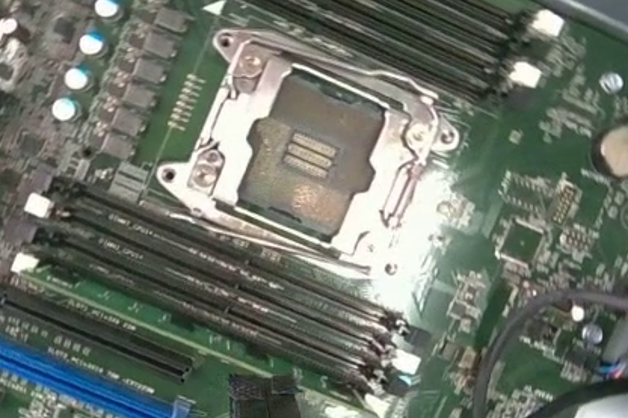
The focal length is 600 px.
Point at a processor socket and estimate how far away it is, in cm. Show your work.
Pixel: (316, 144)
Edge pixels: (277, 245), (339, 60)
Span in the image = √((339 − 277)² + (245 − 60)²) = 195 px
Actual span ≈ 7.5 cm
Depth = focal length × actual span / span in the image = 600 × 7.5 / 195 = 23.1 cm
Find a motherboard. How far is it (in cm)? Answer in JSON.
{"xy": [248, 136], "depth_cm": 22.7}
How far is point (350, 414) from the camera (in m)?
0.238
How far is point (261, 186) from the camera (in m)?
0.229
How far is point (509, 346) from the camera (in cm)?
23.8
